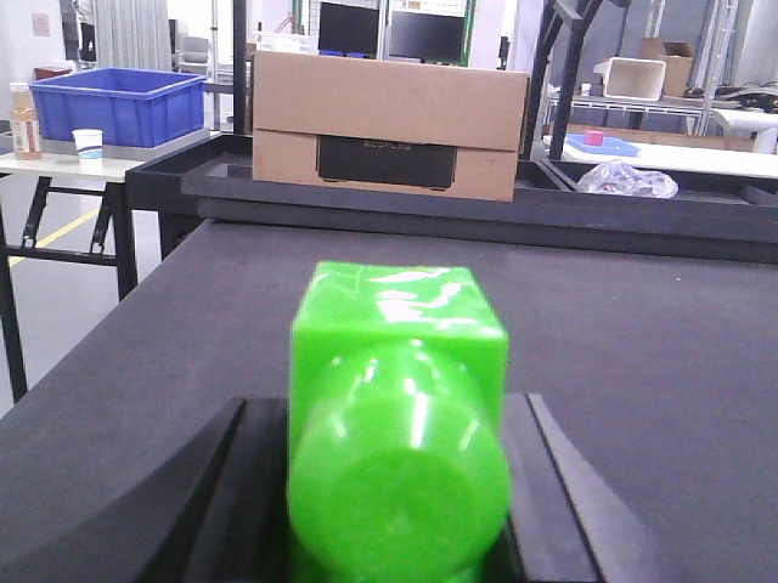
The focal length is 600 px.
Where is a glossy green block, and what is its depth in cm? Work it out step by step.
Position in the image: (395, 352)
Edges: (288, 422), (500, 422)
Apparent span = 500 - 288 = 212 px
Physical span ≈ 3.1 cm
Depth = focal length · physical span / apparent span = 600 · 3.1 / 212 = 8.8 cm
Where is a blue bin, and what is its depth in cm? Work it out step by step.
Position in the image: (116, 102)
Edges: (34, 105), (204, 110)
Apparent span = √((204 - 34)² + (110 - 105)²) = 170 px
Physical span ≈ 44.8 cm
Depth = focal length · physical span / apparent span = 600 · 44.8 / 170 = 158.1 cm
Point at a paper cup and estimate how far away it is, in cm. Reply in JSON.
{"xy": [85, 142], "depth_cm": 142.6}
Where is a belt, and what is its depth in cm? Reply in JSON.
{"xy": [644, 352], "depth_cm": 70.3}
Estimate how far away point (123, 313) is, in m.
0.70
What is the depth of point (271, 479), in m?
0.09
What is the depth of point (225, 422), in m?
0.10
